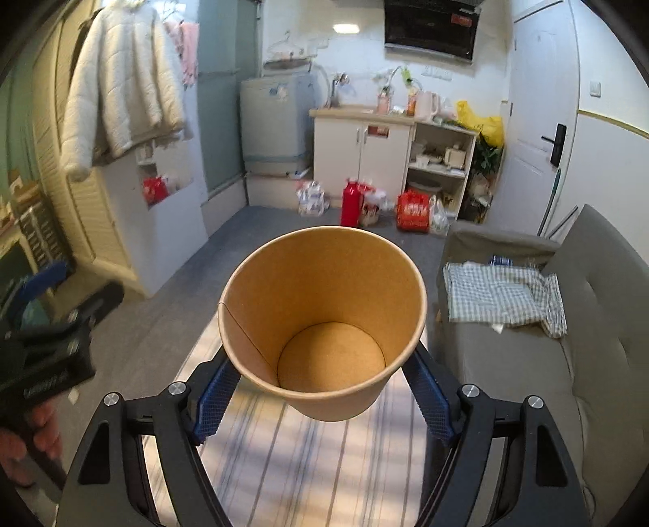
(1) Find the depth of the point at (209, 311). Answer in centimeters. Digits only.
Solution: 110.8
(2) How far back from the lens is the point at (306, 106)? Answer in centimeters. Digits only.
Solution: 160.5
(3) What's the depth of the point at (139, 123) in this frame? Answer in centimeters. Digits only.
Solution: 67.3
